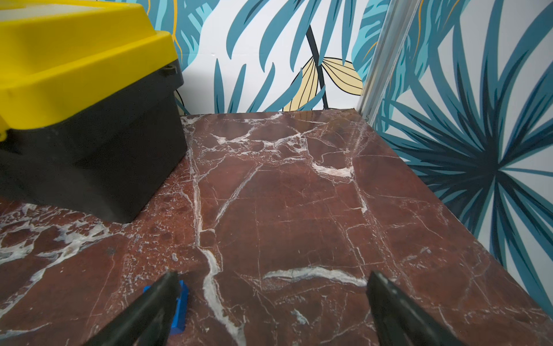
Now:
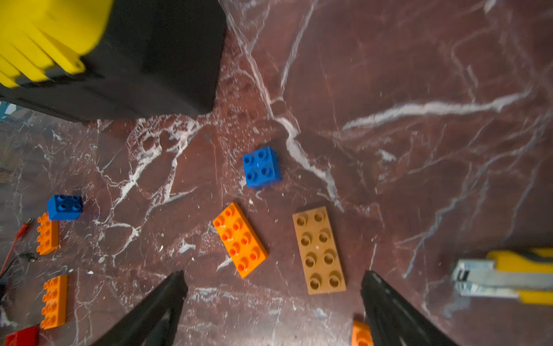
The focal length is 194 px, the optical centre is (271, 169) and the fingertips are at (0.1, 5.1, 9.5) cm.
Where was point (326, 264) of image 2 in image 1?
out of view
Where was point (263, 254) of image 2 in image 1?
out of view
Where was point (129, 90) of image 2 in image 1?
[42, 174]
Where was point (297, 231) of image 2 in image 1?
out of view
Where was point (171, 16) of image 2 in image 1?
[137, 134]
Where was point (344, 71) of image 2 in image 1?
[273, 223]
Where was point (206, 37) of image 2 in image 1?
[161, 157]
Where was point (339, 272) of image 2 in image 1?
out of view
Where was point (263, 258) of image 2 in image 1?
out of view
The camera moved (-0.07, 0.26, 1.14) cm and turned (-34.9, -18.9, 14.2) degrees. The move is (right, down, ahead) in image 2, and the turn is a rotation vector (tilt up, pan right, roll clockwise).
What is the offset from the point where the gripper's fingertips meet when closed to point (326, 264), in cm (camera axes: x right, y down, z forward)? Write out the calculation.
Match in image 1: out of view, so can't triangulate
Depth by eye ≈ 16.2 cm
Right of the camera ≈ 4.6 cm
Down from the camera ≈ 7.3 cm
Offset = (right, down, depth) − fingertips = (4.6, 7.3, 16.2) − (0.1, 5.1, 9.5) = (4.5, 2.2, 6.7) cm
Would closing now pinch that exact spot? no
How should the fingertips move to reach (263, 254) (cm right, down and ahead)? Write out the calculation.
Match in image 1: out of view, so can't triangulate
Depth by eye ≈ 18.7 cm
Right of the camera ≈ -0.8 cm
Down from the camera ≈ 7.6 cm
Offset = (right, down, depth) − fingertips = (-0.8, 7.6, 18.7) − (0.1, 5.1, 9.5) = (-0.9, 2.5, 9.2) cm
Would closing now pinch that exact spot? no
